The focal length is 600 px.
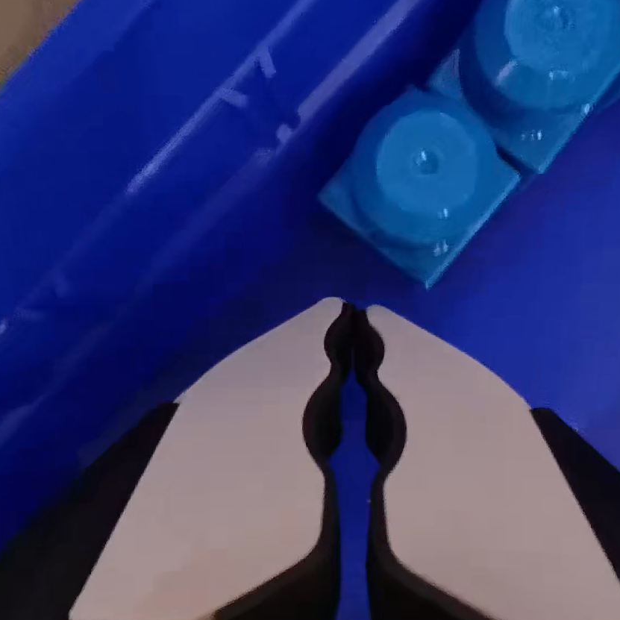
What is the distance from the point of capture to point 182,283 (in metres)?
0.135

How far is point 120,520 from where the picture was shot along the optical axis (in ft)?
0.252

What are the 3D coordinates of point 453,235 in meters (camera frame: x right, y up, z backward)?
(0.028, 0.014, -0.112)

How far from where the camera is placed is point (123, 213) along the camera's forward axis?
3.85 inches

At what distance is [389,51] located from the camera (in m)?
0.120

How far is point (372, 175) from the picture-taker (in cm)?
10.9

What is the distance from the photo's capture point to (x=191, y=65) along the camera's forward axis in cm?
8.3

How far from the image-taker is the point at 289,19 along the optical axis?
3.58 inches

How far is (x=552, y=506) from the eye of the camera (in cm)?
7.5

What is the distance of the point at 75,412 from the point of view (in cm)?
14.6
